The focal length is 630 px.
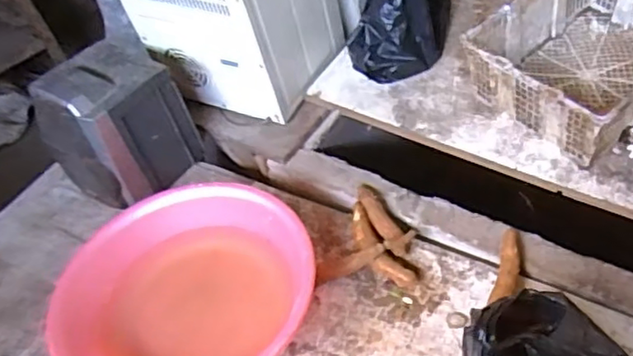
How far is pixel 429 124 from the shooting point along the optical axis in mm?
1298

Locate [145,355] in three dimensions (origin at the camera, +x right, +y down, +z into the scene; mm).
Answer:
(-279, 300, 1117)

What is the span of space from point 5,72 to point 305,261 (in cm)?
195.2

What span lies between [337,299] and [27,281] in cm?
58.6

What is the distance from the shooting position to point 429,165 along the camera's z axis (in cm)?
140.5

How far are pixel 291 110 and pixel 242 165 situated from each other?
0.17m

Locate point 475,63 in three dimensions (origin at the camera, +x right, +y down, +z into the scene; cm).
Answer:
(32.5, -23.1, 123.6)

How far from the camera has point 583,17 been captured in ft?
4.69

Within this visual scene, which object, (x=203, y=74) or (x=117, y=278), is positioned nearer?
(x=117, y=278)

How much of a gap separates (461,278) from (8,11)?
2048 mm

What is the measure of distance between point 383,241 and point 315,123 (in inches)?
14.48

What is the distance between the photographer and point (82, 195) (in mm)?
1432

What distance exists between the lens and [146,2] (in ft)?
4.38

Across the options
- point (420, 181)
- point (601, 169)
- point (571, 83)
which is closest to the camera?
point (601, 169)

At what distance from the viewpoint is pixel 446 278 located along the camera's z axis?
3.605 feet

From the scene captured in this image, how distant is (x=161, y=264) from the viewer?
46.48 inches

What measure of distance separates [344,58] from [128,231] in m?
0.61

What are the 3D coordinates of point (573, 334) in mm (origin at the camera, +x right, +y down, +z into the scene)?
(381, 232, 873)

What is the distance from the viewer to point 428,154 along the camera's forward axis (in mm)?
1403

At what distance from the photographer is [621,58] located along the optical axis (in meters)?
1.30

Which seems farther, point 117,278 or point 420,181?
point 420,181

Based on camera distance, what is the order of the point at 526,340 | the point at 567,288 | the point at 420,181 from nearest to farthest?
the point at 526,340
the point at 567,288
the point at 420,181

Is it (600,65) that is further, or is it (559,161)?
(600,65)
